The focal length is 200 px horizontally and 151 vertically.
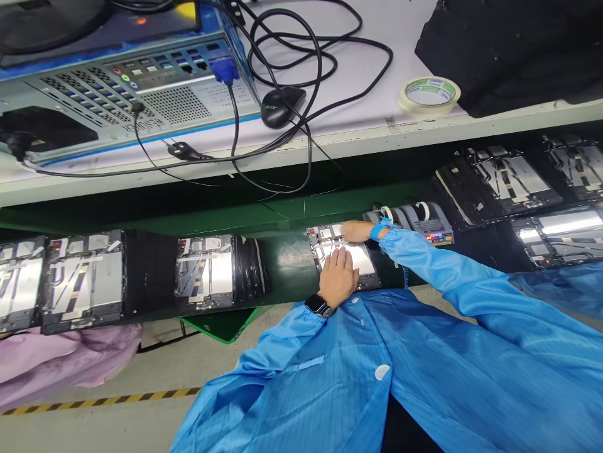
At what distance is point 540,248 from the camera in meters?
0.38

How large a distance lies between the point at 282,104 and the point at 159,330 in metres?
1.98

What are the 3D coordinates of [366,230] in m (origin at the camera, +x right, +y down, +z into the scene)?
(0.143, 0.012, 0.416)

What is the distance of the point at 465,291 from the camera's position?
0.28 meters

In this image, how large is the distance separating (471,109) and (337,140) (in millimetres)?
225

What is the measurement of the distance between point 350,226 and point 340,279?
160 millimetres

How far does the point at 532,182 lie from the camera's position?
1.341 feet

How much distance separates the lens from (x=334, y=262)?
47.7 cm

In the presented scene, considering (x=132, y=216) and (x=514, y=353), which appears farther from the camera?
(x=132, y=216)

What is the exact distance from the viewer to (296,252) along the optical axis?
739 millimetres

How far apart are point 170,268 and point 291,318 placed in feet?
1.22

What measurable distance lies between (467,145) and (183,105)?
2.052ft

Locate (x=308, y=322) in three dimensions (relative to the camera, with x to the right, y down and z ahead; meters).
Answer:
(0.016, 0.250, 0.384)

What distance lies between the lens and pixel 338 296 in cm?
41.5

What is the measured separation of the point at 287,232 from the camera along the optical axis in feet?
2.50

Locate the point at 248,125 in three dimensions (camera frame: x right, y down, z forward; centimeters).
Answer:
(-9.3, -24.2, 37.6)

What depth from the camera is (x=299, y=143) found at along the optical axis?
33.6 centimetres

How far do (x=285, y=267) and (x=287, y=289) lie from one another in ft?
0.34

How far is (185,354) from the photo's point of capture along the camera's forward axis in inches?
58.91
